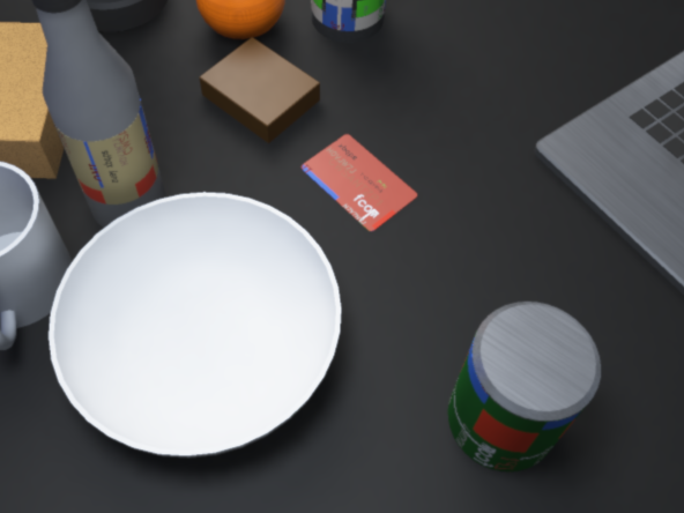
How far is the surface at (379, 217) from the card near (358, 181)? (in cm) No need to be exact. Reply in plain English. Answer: That's roughly 4 cm.
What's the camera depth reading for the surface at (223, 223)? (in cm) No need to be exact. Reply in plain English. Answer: Depth: 60 cm.
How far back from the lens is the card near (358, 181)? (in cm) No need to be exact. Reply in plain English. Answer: Roughly 66 cm from the viewpoint.
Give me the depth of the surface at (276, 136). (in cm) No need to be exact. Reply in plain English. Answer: The depth is 68 cm.
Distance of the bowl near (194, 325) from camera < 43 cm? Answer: No
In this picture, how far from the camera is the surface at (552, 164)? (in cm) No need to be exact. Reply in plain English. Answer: It's about 67 cm away.
